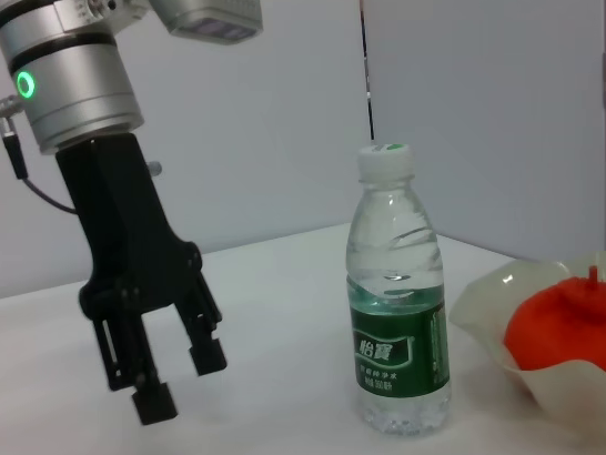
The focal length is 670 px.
Question: Give the depth of point column 516, row 334 relative to the camera.
Answer: around 445 mm

Question: So how far away from us is point column 119, row 266 in this picture?
Answer: around 356 mm

Question: what's the real distance point column 582, row 135 to point column 516, row 334
Answer: around 261 mm

Question: Find the distance between point column 382, row 215 and the camera.
Answer: around 400 mm

Question: What distance is point column 399, row 114 from the camera at?
Answer: around 893 mm

Question: distance from camera to point column 331, row 135?
Answer: around 943 mm

Question: please estimate depth for point column 574, row 375
Answer: around 370 mm

Question: So how far is point column 399, row 114 from point column 382, row 215?
Answer: around 520 mm

